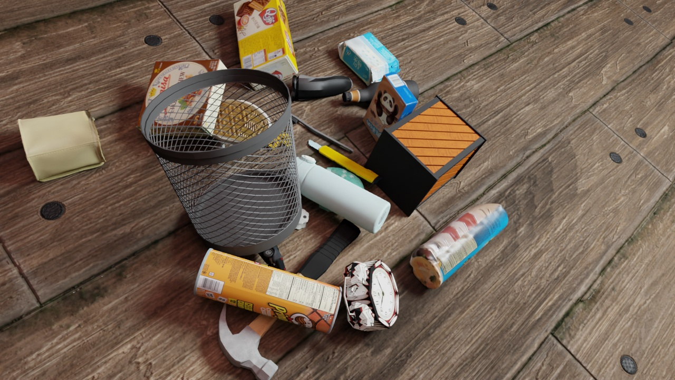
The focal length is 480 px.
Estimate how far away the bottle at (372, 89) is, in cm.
112.0
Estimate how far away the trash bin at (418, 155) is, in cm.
99.7
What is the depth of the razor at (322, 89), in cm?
109.6
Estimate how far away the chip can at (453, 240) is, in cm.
94.9
